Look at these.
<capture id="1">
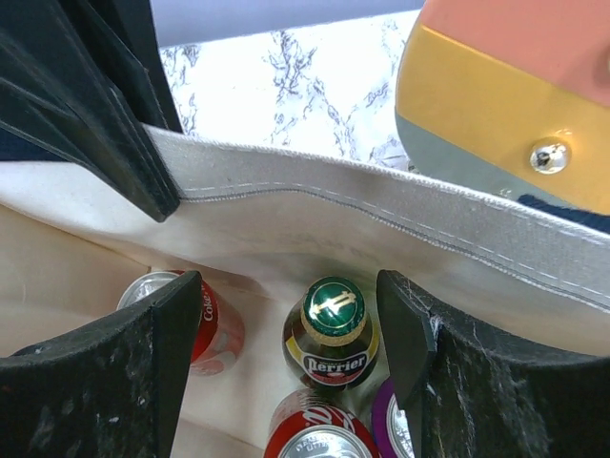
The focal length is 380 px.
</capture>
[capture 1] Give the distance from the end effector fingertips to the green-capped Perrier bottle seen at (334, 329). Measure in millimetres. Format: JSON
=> {"answer_mm": 27}
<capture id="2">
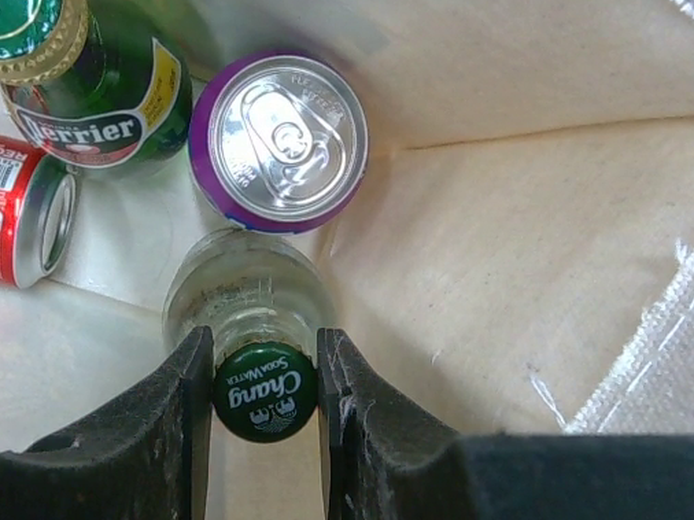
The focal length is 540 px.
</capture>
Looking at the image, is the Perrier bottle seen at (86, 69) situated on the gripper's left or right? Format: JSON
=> {"answer": "left"}
